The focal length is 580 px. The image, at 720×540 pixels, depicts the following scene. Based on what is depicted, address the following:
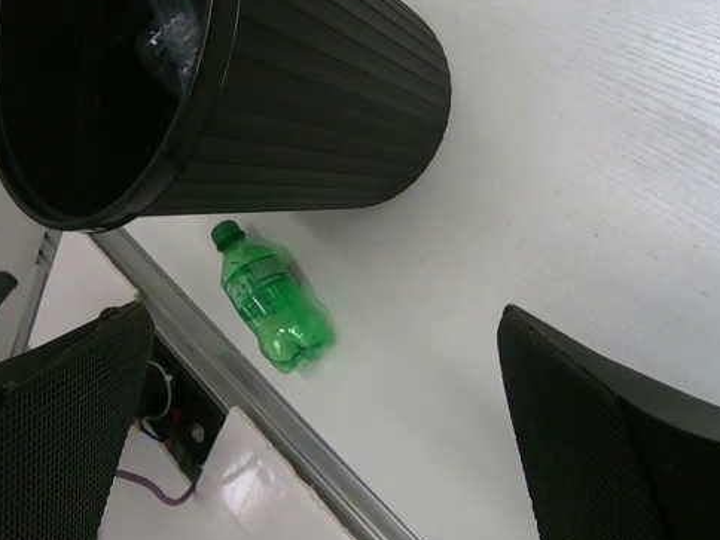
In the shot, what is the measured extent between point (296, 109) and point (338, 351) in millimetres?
285

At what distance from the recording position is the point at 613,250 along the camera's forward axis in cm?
40.5

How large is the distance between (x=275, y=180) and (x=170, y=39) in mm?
119

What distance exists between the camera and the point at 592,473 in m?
0.10

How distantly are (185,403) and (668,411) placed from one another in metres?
0.64

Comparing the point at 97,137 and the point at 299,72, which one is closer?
the point at 299,72

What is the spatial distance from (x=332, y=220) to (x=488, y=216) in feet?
0.51

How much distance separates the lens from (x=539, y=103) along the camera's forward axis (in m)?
0.43

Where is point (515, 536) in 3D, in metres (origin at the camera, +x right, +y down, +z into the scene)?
(0.119, 0.204, 0.454)

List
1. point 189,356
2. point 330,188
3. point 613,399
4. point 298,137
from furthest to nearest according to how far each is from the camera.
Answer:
point 189,356 > point 330,188 > point 298,137 > point 613,399

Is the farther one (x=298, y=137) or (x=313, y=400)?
(x=313, y=400)

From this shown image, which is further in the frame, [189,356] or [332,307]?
[189,356]

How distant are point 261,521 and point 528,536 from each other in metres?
0.28

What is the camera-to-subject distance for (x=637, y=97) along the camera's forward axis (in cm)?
39.0

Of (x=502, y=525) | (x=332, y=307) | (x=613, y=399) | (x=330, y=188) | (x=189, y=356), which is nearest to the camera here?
(x=613, y=399)

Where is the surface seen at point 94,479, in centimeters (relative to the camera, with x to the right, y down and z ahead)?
(-5.3, 4.2, 11.6)

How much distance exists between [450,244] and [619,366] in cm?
37.9

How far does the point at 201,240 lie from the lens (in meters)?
0.66

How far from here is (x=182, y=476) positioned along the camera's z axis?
672mm

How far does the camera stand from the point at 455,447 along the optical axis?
480 mm

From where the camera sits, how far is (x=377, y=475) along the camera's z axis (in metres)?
0.53

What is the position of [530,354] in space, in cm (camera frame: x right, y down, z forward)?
(3.7, 1.8, 12.7)

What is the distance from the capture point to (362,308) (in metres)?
0.53
